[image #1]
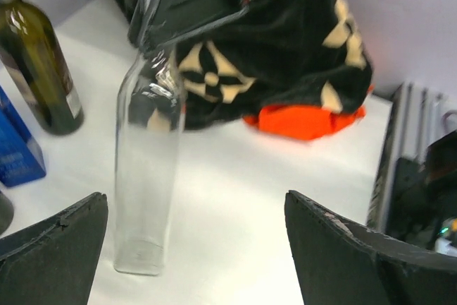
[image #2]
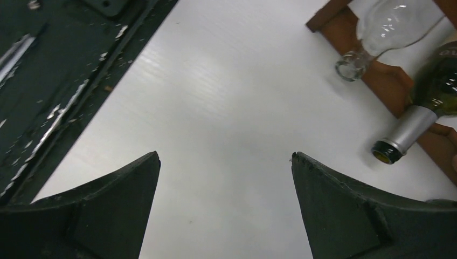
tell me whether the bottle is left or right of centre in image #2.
right
